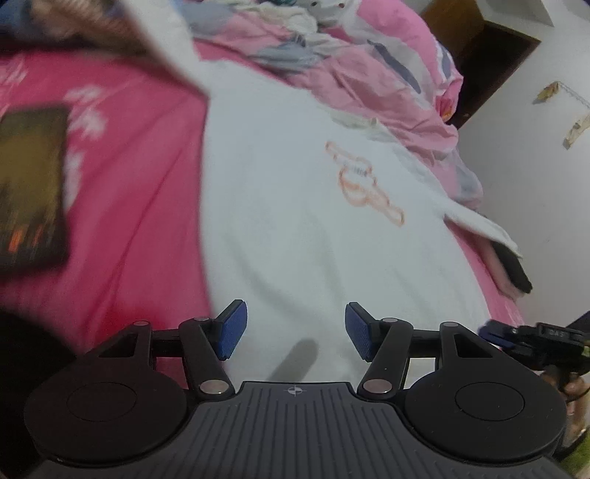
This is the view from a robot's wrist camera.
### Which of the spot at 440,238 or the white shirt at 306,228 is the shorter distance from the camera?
the white shirt at 306,228

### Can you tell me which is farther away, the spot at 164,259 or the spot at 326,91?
the spot at 326,91

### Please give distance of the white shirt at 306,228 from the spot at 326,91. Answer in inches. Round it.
approx. 18 in

